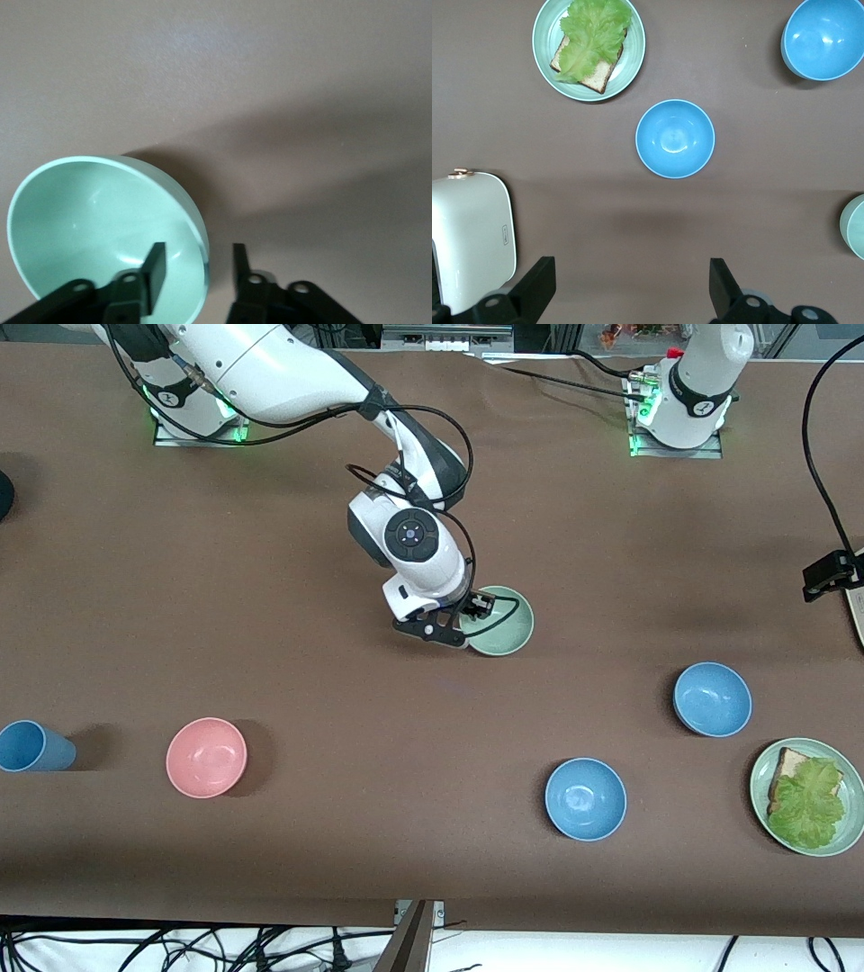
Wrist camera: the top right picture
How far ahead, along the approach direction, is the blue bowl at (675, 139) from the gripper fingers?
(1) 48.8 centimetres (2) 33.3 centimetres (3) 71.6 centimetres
2
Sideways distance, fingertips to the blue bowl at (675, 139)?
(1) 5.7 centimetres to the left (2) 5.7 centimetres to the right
2
